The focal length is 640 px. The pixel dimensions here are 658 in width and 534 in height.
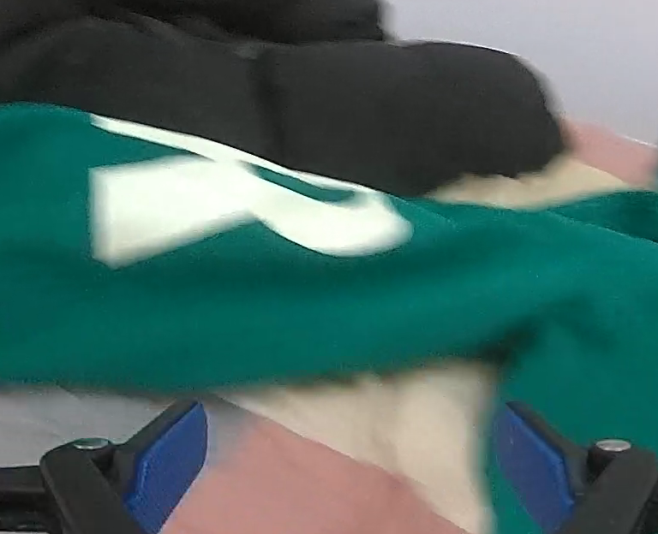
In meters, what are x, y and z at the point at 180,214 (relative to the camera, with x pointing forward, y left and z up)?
(0.346, 0.082, 0.029)

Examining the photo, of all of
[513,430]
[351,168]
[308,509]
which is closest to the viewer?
[513,430]

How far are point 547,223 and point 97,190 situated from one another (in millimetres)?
297

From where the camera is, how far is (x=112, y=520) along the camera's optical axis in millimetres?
77

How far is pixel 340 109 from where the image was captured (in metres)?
0.49

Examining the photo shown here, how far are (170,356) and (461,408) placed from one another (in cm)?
17.1

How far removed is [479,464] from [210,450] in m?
0.15

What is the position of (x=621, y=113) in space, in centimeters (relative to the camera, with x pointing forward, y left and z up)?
(153.3, -76.5, 40.7)

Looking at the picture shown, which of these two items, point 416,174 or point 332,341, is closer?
point 332,341

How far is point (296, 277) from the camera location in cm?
36.8

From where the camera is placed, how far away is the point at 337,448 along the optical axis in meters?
0.34

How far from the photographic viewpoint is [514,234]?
16.48 inches

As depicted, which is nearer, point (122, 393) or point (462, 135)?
point (122, 393)

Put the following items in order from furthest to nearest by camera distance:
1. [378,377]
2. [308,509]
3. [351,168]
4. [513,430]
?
[351,168]
[378,377]
[308,509]
[513,430]

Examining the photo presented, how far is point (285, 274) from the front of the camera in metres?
0.36

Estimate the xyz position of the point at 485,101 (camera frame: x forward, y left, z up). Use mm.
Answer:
(554, -140, 150)

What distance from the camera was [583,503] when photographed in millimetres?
80

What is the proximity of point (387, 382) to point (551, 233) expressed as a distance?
0.16 meters

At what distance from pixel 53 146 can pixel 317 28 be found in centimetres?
42.2

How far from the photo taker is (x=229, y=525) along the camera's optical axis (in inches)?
12.11

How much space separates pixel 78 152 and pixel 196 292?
103 mm

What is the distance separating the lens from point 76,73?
13.64 inches

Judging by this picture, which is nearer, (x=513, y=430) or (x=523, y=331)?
(x=513, y=430)
